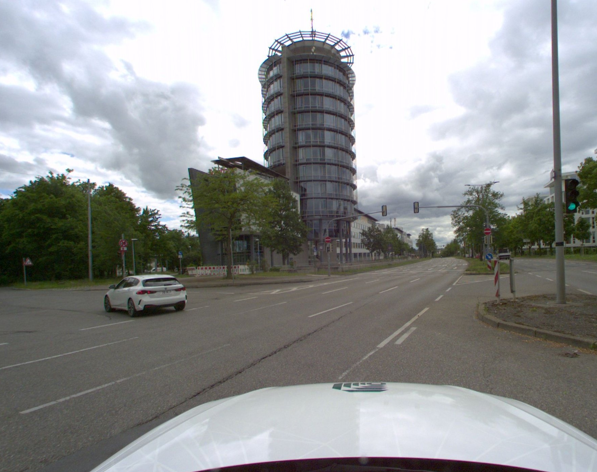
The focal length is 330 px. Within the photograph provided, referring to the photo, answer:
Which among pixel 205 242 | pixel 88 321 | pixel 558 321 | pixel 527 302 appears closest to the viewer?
pixel 558 321

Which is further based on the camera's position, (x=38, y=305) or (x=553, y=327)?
(x=38, y=305)

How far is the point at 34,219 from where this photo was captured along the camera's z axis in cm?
3752

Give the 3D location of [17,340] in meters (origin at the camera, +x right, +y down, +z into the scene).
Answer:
(-7.27, 2.78, 9.95)

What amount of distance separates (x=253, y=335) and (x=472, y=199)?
45.9 meters

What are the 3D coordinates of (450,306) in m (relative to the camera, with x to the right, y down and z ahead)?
(4.67, 2.12, 9.34)

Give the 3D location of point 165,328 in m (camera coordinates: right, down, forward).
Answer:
(-3.54, 2.54, 9.65)

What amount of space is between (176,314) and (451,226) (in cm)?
4272

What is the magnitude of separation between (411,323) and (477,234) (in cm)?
2838

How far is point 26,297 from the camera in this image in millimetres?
24501

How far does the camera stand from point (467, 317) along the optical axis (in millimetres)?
7504

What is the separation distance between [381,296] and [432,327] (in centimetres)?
630

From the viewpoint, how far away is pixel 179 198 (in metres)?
30.0

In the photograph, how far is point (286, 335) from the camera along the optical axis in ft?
23.6

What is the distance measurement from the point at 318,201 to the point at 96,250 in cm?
3914

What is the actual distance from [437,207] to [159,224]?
45729 millimetres

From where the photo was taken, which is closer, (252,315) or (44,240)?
(252,315)

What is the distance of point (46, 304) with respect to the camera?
1926cm

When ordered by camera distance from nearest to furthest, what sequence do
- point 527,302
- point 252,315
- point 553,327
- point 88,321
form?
1. point 553,327
2. point 527,302
3. point 252,315
4. point 88,321

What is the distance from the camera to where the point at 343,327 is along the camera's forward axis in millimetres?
7517

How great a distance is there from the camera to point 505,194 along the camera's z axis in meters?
40.1

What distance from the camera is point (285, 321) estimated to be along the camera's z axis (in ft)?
29.0

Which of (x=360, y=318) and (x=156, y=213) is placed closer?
(x=360, y=318)
